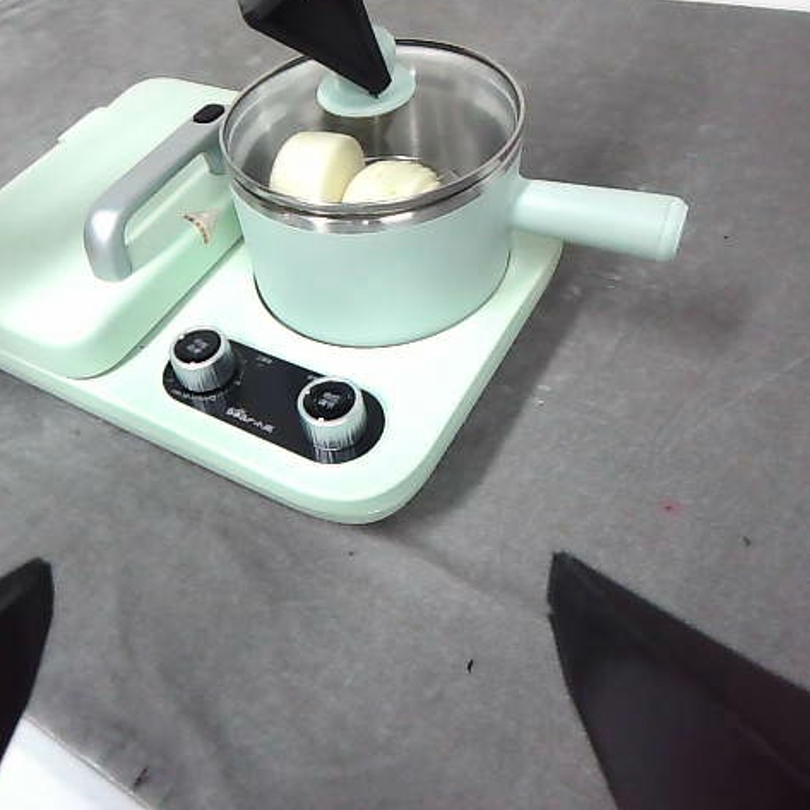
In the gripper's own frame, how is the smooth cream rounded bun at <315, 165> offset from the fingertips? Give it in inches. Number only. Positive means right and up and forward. [0.3, 1.5, 13.3]
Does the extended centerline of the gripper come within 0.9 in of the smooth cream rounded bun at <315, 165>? Nope
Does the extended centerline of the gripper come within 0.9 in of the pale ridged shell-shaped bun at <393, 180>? Nope
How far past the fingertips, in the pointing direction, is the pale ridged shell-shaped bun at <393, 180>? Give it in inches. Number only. 12.7
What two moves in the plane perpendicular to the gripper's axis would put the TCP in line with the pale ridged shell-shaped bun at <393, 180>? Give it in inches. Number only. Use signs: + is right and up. [2.0, 1.2]
